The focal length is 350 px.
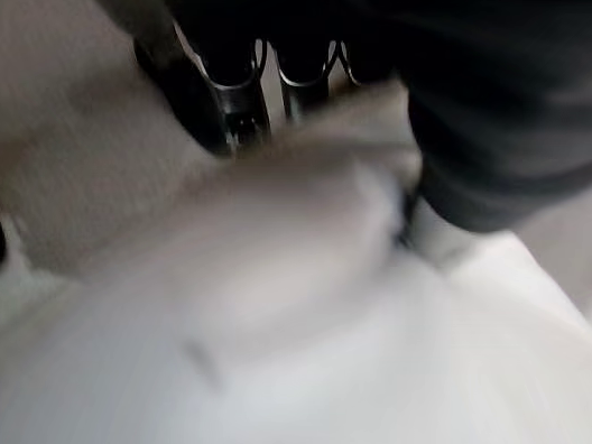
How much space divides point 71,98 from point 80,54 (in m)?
0.07

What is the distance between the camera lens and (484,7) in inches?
2.09

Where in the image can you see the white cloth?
(318, 225)

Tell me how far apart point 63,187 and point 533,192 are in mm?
590

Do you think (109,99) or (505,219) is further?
(109,99)

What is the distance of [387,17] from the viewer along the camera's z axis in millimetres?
67

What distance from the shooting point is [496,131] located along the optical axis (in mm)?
68

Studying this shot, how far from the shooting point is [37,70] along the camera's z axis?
541 mm

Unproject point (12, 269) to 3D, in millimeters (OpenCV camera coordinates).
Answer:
(-384, 65, 499)

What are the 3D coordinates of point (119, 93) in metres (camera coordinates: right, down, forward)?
(-0.266, -0.194, 0.555)

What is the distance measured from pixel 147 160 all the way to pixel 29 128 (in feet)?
0.53

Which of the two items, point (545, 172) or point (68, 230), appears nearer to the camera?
point (545, 172)

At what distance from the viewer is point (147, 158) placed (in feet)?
1.80

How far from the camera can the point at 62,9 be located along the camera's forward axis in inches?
21.99

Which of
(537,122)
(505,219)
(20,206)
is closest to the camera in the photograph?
(537,122)

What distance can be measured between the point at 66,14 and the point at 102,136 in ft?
0.64

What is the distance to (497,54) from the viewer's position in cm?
5.7

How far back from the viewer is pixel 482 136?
7.1 centimetres
